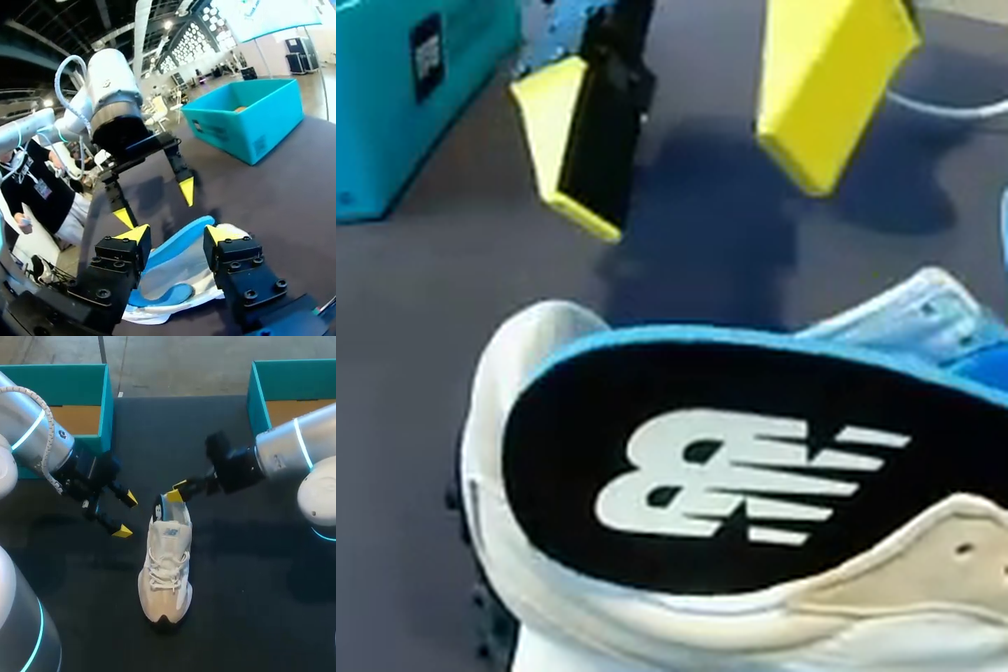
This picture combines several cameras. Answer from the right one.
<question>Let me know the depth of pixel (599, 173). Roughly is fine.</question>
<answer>14 centimetres</answer>
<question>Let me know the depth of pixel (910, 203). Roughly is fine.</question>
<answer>44 centimetres</answer>
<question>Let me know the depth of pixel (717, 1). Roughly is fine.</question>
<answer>82 centimetres</answer>
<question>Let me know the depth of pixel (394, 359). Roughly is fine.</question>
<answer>32 centimetres</answer>
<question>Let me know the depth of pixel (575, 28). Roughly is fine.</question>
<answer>16 centimetres</answer>
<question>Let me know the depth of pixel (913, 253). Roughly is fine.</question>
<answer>40 centimetres</answer>
